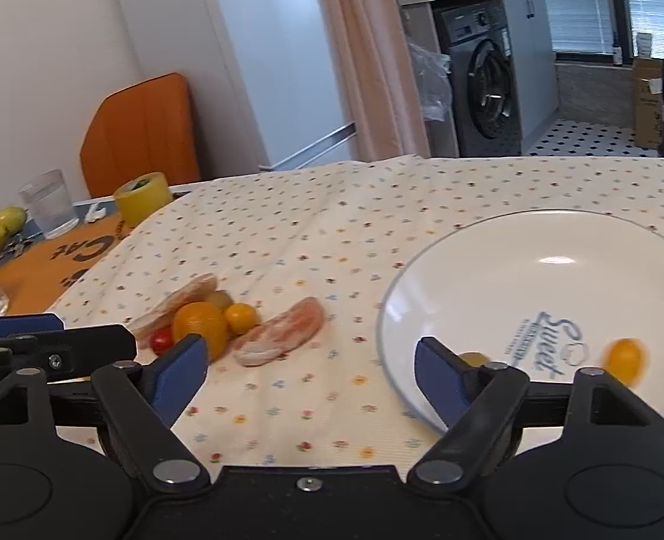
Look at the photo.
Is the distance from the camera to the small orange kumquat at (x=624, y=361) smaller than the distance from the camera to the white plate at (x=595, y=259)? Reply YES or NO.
YES
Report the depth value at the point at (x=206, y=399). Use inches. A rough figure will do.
11
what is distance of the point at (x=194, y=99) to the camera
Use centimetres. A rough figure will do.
112
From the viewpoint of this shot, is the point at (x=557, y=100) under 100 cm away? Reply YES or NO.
NO
